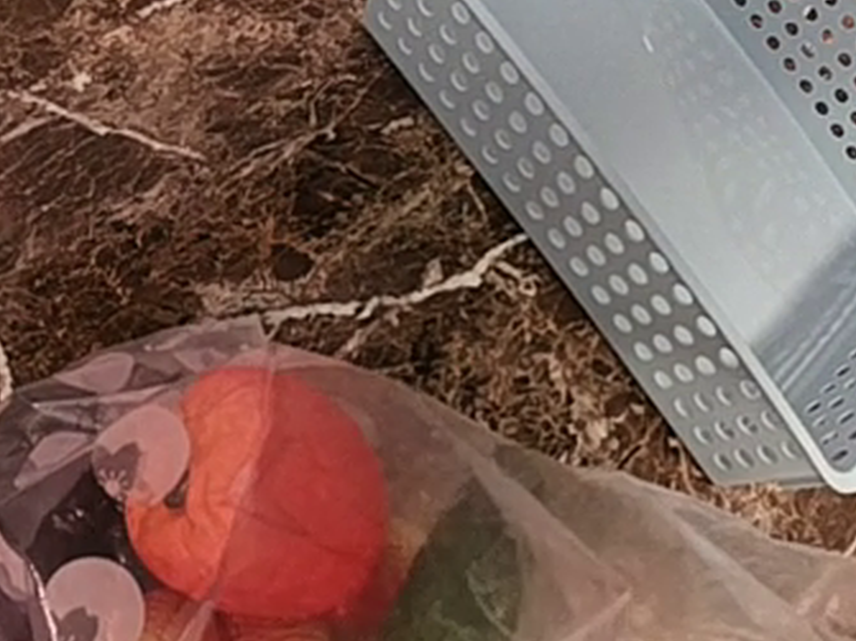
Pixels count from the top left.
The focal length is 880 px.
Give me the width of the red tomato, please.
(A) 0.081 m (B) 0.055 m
B

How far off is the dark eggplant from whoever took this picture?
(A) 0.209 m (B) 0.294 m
A

